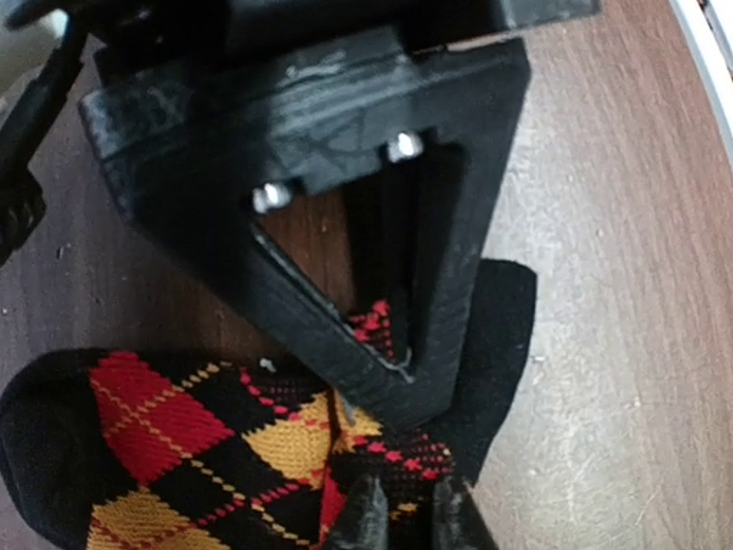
Prompt: Find the left/right offset of the sock at x=151, y=463 relative to the tips of the gripper.
Response: Left: 0.068 m

Prompt: How far must the jaws travel forward to reach the level of the sock at x=151, y=463?
Response: 0.010 m

